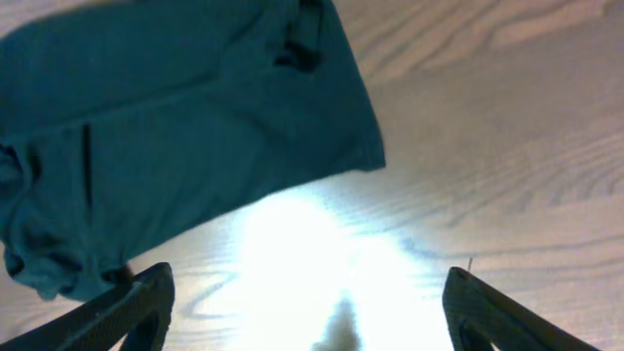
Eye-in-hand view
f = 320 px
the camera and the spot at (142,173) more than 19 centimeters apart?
yes

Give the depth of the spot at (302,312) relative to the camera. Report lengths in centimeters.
approximately 41.1 centimeters

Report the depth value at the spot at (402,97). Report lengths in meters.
approximately 0.334 meters

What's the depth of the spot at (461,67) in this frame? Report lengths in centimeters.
approximately 32.0 centimeters

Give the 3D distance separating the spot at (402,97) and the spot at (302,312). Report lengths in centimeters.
approximately 29.3 centimeters

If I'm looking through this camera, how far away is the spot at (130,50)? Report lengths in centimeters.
approximately 36.1 centimeters

